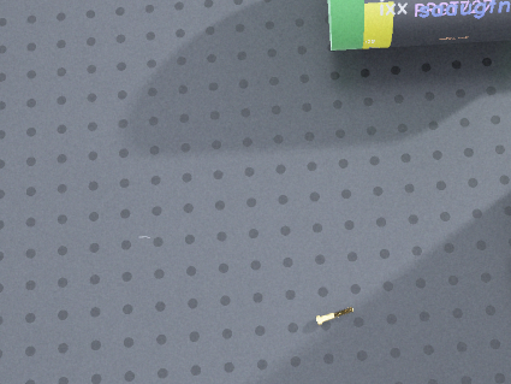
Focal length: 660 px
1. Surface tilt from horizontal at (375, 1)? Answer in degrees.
47°
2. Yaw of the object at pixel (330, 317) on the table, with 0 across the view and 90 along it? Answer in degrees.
16°
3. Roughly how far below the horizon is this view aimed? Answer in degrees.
74°
